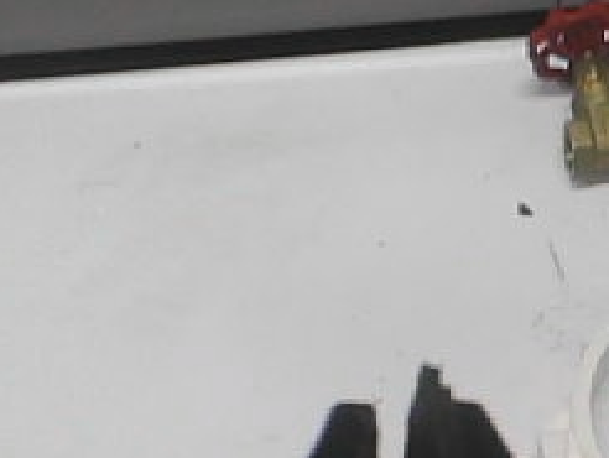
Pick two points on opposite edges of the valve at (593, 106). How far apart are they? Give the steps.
Physical size ≈ 7.2 cm
Edges: (582, 7), (601, 176)
Size in the image = √((601 - 582)² + (176 - 7)²) = 170 px
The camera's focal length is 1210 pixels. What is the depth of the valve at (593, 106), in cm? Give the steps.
Depth = focal length × physical size / size in the image = 1210 × 7.2 / 170 = 51.2 cm
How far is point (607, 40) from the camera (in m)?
0.517
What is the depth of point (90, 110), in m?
0.548
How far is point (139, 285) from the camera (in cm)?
47.4
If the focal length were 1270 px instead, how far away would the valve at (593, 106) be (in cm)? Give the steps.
Depth = focal length × physical size / size in the image = 1270 × 7.2 / 170 = 53.8 cm
